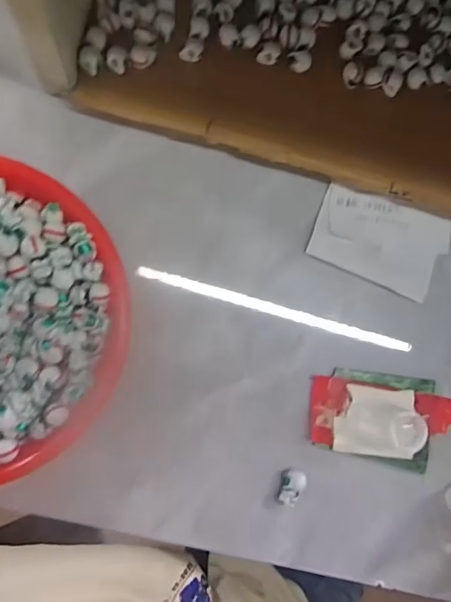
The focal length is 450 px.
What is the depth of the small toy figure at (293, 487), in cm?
31.1
